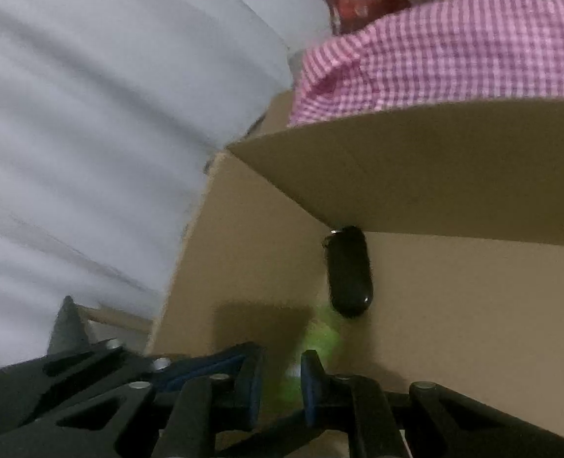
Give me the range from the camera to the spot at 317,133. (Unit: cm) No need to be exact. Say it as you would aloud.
fifteen centimetres
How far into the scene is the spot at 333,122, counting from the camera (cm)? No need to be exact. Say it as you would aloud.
fourteen centimetres
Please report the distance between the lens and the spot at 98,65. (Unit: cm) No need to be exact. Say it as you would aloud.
eighty-six centimetres
